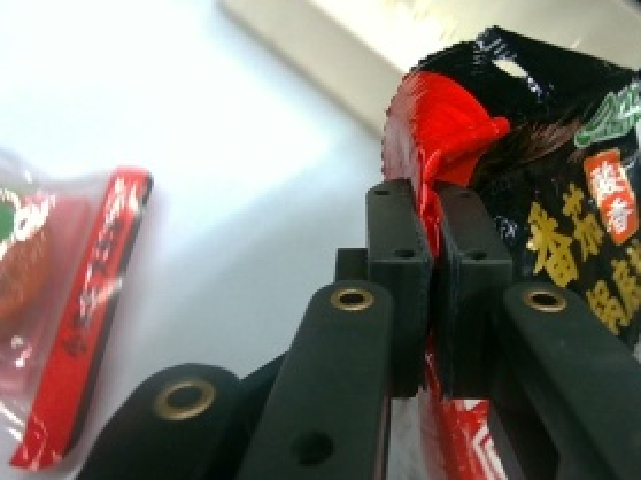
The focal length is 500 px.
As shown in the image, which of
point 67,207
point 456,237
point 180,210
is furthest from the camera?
point 180,210

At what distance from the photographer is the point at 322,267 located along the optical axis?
225mm

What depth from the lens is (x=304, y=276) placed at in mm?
220

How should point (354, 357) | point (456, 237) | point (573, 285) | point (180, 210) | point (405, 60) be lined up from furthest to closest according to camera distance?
point (405, 60) → point (180, 210) → point (573, 285) → point (456, 237) → point (354, 357)

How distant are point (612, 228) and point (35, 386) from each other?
0.183 metres

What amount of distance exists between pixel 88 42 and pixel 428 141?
218mm

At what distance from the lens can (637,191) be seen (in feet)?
0.496

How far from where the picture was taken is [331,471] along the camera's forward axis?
0.158 feet

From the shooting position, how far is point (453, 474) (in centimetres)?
10.3

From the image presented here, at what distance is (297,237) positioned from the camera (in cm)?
23.1

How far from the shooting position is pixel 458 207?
0.322 feet

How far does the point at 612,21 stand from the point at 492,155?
0.779 ft

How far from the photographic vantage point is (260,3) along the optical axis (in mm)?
277

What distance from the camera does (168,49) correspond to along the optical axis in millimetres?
278

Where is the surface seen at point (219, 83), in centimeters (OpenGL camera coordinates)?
(-5.3, 8.3, -27.4)

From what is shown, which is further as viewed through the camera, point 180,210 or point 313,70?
point 313,70

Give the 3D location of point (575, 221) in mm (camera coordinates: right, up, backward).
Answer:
(76, 6, -140)

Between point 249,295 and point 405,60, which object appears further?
point 405,60

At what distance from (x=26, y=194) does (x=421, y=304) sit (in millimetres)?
161

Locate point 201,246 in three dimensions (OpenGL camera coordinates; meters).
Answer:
(-0.049, -0.003, -0.215)

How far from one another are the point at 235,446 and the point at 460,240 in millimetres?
50

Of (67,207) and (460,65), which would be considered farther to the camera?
(67,207)

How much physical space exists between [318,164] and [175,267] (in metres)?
0.093
